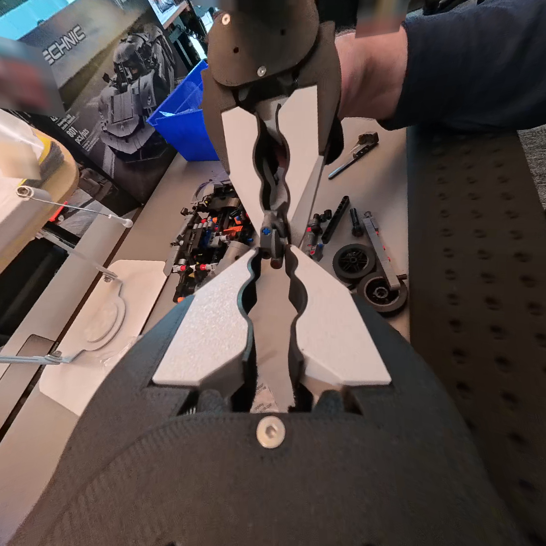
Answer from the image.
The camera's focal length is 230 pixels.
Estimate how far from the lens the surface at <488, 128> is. roughly 24.2 centimetres
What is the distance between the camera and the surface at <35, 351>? roughly 39.7 centimetres
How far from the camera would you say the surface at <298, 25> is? roughly 13.3 centimetres
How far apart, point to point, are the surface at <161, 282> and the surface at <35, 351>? roughly 27.3 centimetres
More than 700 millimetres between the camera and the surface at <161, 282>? no
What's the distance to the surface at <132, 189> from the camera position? roughly 48.4 centimetres
